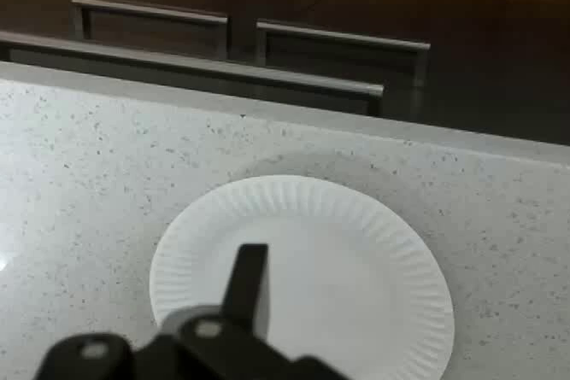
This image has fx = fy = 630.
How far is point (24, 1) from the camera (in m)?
0.745
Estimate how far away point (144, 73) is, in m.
0.484
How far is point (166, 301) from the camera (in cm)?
47.7
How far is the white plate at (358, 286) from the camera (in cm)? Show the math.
True size ≈ 20.9 cm
Opposite edges: (170, 225), (453, 328)
Size in the image = √((453 − 170)² + (328 − 225)²) = 301 px
Distance = focal length × true size ÷ size in the image = 630 × 20.9 ÷ 301 = 43.7 cm
